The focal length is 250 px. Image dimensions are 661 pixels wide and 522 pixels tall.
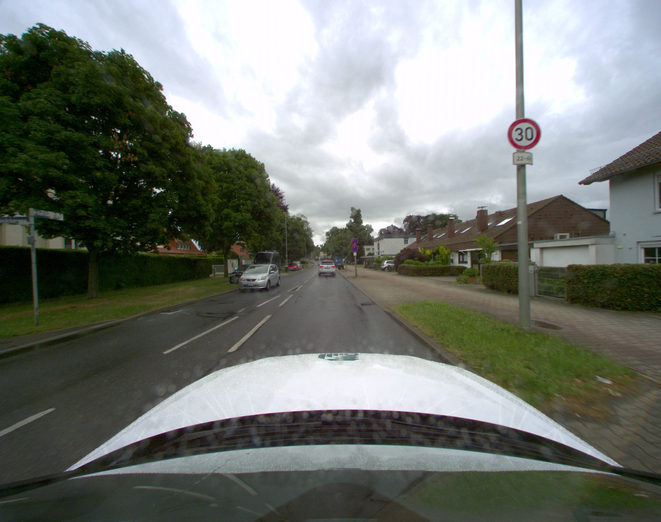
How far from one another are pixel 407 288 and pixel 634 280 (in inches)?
275

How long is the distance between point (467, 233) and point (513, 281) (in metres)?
17.5

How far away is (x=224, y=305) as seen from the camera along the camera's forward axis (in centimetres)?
917

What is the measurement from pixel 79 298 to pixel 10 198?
7.55 metres

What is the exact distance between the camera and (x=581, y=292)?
694 cm

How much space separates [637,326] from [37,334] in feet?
42.1

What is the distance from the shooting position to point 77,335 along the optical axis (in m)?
6.01

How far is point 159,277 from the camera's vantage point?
19.0m

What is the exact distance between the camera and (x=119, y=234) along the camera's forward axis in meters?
8.87

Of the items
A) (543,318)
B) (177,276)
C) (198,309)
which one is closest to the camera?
(543,318)

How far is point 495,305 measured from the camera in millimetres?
7001

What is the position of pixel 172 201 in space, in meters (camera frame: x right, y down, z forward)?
(-6.48, -2.29, 9.84)

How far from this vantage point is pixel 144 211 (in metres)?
9.43

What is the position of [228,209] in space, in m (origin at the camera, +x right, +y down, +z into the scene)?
(-8.72, -3.99, 20.15)

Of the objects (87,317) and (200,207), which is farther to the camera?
(200,207)

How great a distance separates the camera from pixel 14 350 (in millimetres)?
4952

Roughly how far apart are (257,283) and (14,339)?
28.9 ft

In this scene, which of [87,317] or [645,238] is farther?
[645,238]

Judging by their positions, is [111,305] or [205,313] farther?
[111,305]

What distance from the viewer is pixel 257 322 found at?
653cm

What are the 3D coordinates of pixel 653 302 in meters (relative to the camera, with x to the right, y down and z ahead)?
(8.04, 1.07, 6.24)

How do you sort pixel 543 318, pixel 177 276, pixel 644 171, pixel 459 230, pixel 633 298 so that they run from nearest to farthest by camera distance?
pixel 543 318
pixel 633 298
pixel 644 171
pixel 177 276
pixel 459 230

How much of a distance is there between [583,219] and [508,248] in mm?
7380
